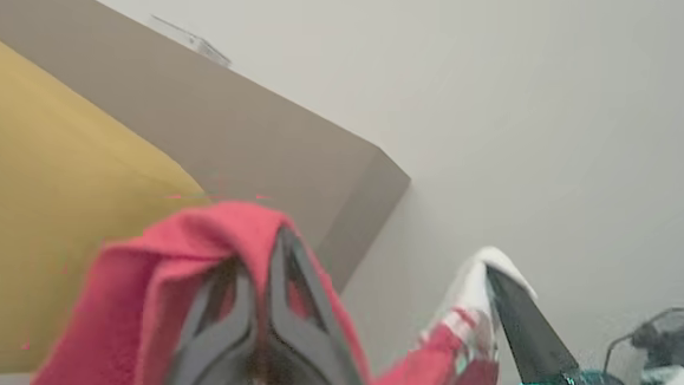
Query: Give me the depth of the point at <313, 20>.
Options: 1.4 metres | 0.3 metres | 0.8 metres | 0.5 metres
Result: 1.4 metres
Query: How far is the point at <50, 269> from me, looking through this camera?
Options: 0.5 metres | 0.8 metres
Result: 0.8 metres
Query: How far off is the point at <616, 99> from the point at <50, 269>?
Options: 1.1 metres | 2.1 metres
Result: 1.1 metres
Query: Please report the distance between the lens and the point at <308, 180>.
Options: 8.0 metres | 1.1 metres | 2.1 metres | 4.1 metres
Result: 1.1 metres
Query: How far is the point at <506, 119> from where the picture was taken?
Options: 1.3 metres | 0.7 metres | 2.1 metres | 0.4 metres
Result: 1.3 metres
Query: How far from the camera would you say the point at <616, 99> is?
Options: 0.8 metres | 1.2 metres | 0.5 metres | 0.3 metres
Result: 1.2 metres
